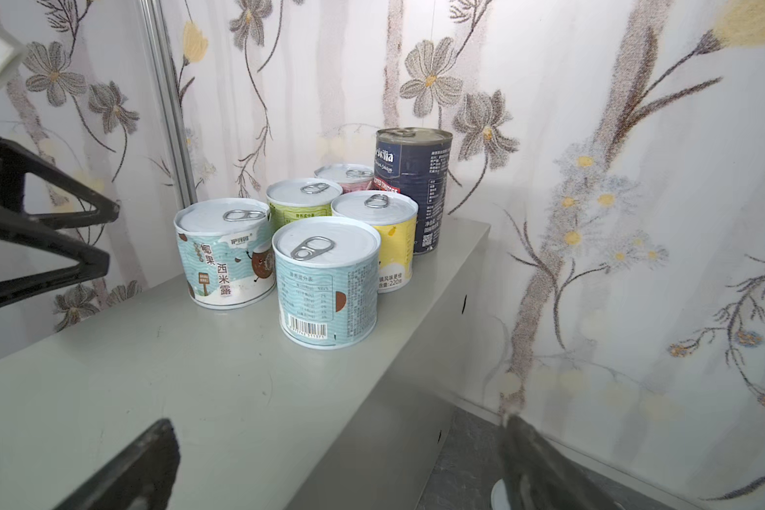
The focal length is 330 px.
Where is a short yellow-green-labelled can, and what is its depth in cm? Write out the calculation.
Pixel: (388, 210)
Edges: (363, 191), (411, 272)
Apparent size = sqrt((411 - 363)**2 + (272 - 191)**2) = 94 px
Actual size ~ 8.4 cm
Distance from the camera = focal length * actual size / apparent size = 330 * 8.4 / 94 = 29.5 cm
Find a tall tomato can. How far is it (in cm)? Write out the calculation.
Pixel: (410, 161)
Edges: (375, 185), (445, 193)
Apparent size = sqrt((445 - 375)**2 + (193 - 185)**2) = 70 px
Actual size ~ 6.8 cm
Distance from the camera = focal length * actual size / apparent size = 330 * 6.8 / 70 = 32.1 cm
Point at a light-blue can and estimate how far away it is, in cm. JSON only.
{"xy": [325, 249], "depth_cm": 22.0}
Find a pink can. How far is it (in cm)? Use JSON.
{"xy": [351, 175], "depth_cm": 37.6}
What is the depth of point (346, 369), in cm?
21.1
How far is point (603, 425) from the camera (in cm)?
52.5
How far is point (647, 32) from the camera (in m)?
0.363
